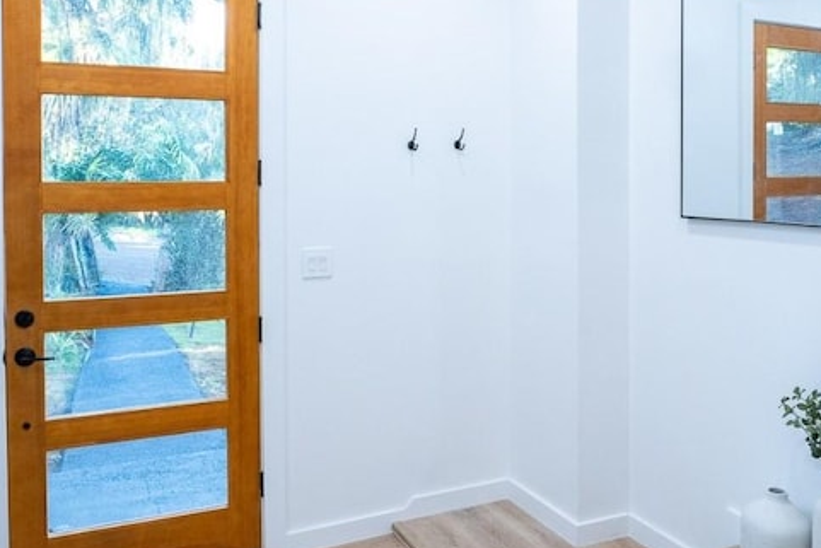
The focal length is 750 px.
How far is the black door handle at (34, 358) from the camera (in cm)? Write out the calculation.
Edge pixels: (16, 365), (53, 356)
Physical size ≈ 13.3 cm
Size in the image = √((53 - 16)² + (365 - 356)²) = 38 px
Distance = focal length × physical size / size in the image = 750 × 13.3 / 38 = 262.5 cm
